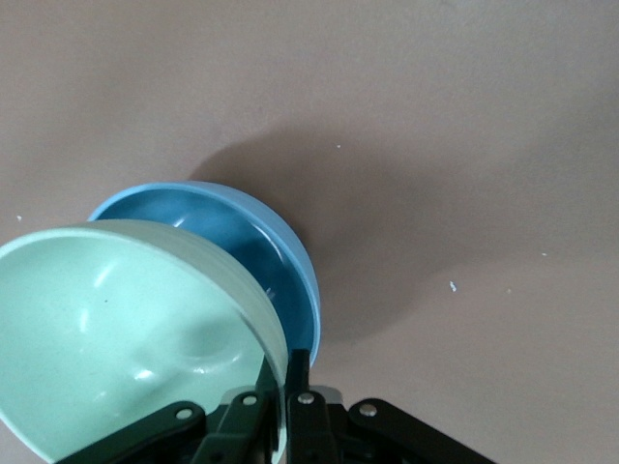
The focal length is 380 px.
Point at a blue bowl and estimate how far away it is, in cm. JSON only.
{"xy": [261, 255], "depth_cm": 21.2}
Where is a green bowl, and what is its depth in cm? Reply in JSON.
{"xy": [125, 328], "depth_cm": 17.8}
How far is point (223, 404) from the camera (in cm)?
12.4
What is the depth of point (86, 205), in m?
0.245
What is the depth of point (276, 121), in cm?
20.2
